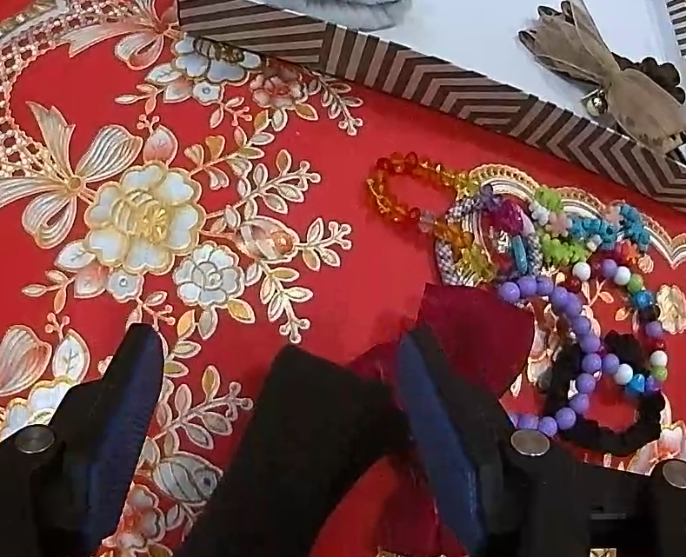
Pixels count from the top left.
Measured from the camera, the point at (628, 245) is 257 mm away.
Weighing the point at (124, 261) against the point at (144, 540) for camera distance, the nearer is the point at (144, 540).
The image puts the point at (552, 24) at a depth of 290 mm.
